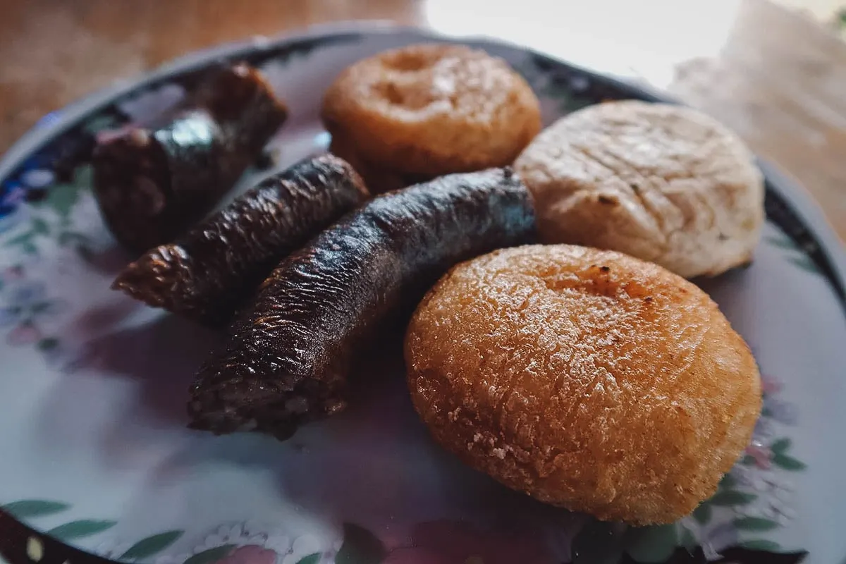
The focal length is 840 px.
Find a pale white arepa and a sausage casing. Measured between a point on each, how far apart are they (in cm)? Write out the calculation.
Pale white arepa: at (647, 185), depth ~ 20.2 cm
Sausage casing: at (350, 298), depth ~ 18.0 cm
Difference in the image plane ~ 7.4 cm
Depth difference = 20.2 - 18.0 = 2.2 cm
Straight-line distance = sqrt(difference in the image plane**2 + depth difference**2) = sqrt(7.4**2 + 2.2**2) = 7.7 cm
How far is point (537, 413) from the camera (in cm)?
15.9
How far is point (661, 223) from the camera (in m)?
0.198
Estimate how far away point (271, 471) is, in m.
0.173
